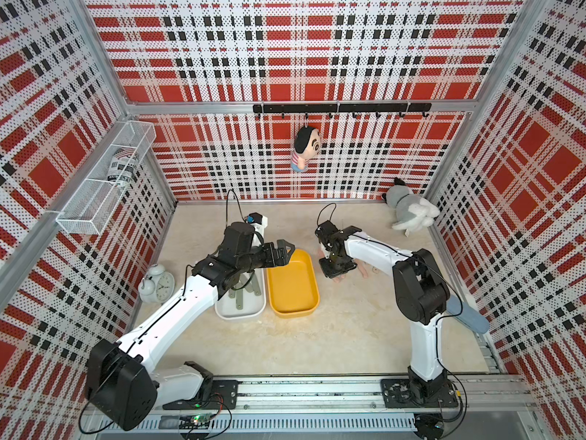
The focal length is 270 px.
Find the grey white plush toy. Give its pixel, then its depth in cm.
(414, 212), 104.1 cm
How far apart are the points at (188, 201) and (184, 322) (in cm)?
90.9
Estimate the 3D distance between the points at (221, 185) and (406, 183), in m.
0.833
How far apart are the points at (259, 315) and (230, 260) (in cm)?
31.3
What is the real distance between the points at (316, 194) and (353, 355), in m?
0.721
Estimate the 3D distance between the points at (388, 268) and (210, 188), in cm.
90.9
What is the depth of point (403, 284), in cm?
53.8
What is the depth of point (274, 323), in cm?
88.3
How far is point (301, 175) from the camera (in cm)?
119.9
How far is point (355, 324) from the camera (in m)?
0.881
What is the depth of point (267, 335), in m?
0.861
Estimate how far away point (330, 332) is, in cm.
86.3
